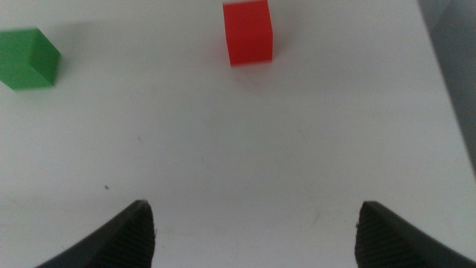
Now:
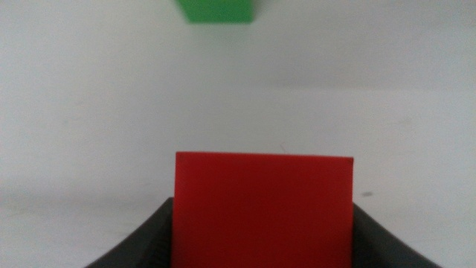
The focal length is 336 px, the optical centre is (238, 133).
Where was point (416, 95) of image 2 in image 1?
[140, 116]
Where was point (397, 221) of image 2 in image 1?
[120, 197]
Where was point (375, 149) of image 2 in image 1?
[111, 150]
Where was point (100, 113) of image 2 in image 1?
out of view
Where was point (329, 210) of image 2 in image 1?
moved
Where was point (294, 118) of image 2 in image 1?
[62, 134]
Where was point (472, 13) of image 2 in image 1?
[178, 66]
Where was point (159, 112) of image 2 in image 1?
out of view
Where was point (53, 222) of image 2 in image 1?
out of view
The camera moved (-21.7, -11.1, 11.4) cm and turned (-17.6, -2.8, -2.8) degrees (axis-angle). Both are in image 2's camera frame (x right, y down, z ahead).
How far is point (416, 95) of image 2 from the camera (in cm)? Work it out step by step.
Match in image 1: (140, 116)
Lens distortion: small
Without the rotation = (140, 116) rotated by (17.6, 2.8, 2.8) degrees = (155, 4)
Disparity in x = 155 - 416 = -261 px
Pixels from centre = 155 - 238 = -83 px
Depth = (focal length * move right - pixels from centre * move ahead) / disparity = (336 * (-21.7) - (-83) * 11.4) / (-261) = (-7291.2 - (-946.2)) / (-261) = -6345 / (-261) = 24.3 cm
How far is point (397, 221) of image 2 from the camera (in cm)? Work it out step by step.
Match in image 1: (120, 197)
Lens distortion: small
Without the rotation = (120, 197) rotated by (17.6, 2.8, 2.8) degrees = (139, 87)
Disparity in x = 139 - 397 = -258 px
Pixels from centre = 139 - 238 = -99 px
Depth = (focal length * move right - pixels from centre * move ahead) / disparity = (336 * (-21.7) - (-99) * 11.4) / (-258) = (-7291.2 - (-1128.6)) / (-258) = -6162.6 / (-258) = 23.9 cm
